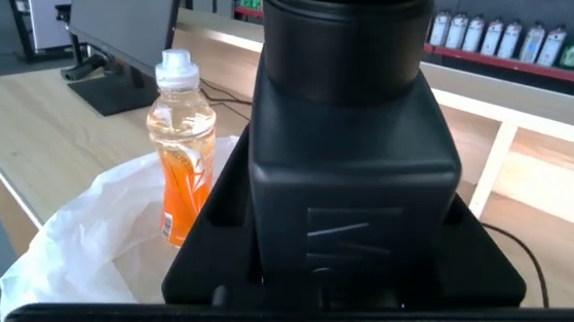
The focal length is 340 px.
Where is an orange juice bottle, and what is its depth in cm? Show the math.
Pixel: (181, 116)
Opposite edges: (156, 147), (214, 147)
Size in the image = 214 − 156 = 58 px
Physical size ≈ 5.4 cm
Depth = focal length × physical size ÷ size in the image = 340 × 5.4 ÷ 58 = 31.7 cm
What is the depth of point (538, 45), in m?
1.561
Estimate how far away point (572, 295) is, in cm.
36.1
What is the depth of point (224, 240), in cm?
7.6
